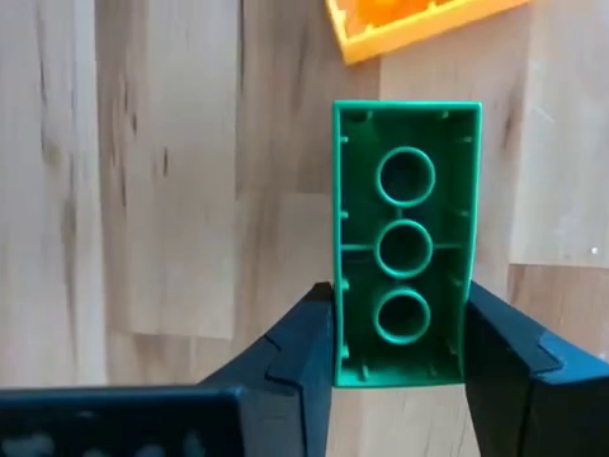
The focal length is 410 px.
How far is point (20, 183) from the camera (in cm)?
13.1
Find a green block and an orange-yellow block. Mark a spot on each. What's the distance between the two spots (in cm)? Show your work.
Green block: at (405, 141), depth ≈ 9.2 cm
Orange-yellow block: at (377, 24), depth ≈ 10.9 cm
Offset across the image ≈ 3.5 cm
Depth offset = 10.9 - 9.2 = 1.7 cm
Straight-line distance = √(offset across the image² + depth offset²) = √(3.5² + 1.7²) = 3.9 cm
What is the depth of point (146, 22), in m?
0.124
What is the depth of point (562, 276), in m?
0.130
